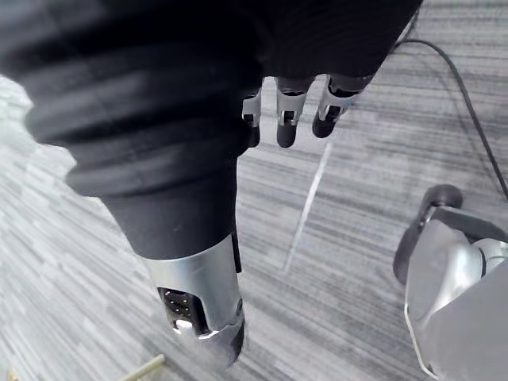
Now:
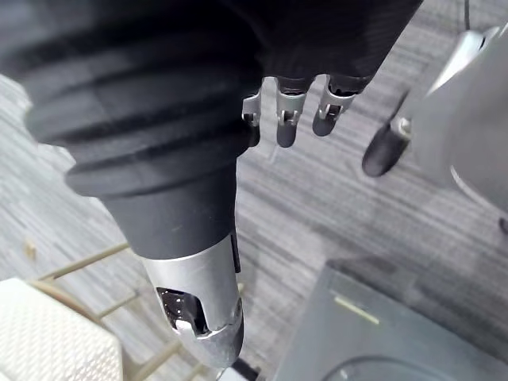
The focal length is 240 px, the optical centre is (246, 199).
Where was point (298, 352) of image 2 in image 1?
out of view
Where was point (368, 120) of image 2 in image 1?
[383, 224]
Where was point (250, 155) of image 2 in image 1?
[255, 268]
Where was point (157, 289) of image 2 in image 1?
on the gripper
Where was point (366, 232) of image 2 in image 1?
[418, 368]
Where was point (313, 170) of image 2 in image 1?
[331, 284]
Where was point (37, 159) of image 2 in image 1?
[33, 278]
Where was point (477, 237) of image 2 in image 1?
out of view
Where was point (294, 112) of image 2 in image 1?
on the gripper
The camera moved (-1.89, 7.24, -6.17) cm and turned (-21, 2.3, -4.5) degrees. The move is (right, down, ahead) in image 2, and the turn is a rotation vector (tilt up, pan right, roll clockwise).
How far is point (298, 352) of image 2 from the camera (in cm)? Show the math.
Match in image 1: out of view, so can't triangulate
Depth ~ 37.1 cm
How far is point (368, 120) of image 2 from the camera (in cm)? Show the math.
Match in image 1: (383, 224)
Lens distortion: small
Corrected for the turn = (383, 224) rotated by (21, -2.3, 4.5) degrees = (374, 146)
Parallax in y = 146 - 120 = 26 px
Pixels from centre = 146 - 199 = -53 px
Depth = (focal length * move down - pixels from centre * move ahead) / parallax = (240 * 7.24 - (-53) * (-6.17)) / 26 = (1737.6 - 327.01) / 26 = 1410.59 / 26 = 54.3 cm
